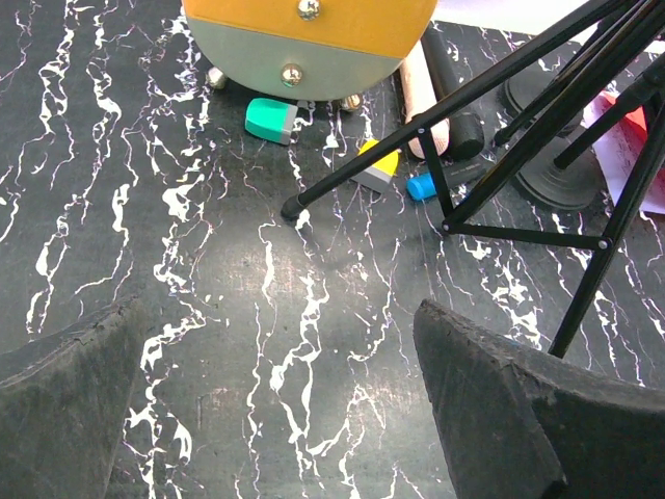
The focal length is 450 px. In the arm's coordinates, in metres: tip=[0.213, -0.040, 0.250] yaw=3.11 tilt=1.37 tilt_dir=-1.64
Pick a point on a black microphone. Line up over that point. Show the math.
Black microphone: pixel (467, 130)
Spot straight below the gripper: (226, 414)
Offset right in the image ≈ 0.247 m
Offset up in the image ≈ 0.301 m
Image right, in the arm's axes = (cos(yaw), sin(yaw)) = (cos(3.11), sin(3.11)) = (-1.000, 0.032)
Image up, in the arm's axes = (-sin(yaw), cos(yaw)) = (-0.032, -1.000)
Move = offset right × image right + offset up × image up = 0.247 × (-1.000, 0.032) + 0.301 × (-0.032, -1.000) = (-0.257, -0.293) m
Target = tip + move = (0.213, -0.040) + (-0.257, -0.293) = (-0.044, -0.333) m
Distance to move = √((-0.257)² + (-0.293)²) = 0.390 m
Lined up before moving (within 0.02 m)? 0.390 ≥ 0.02, so no
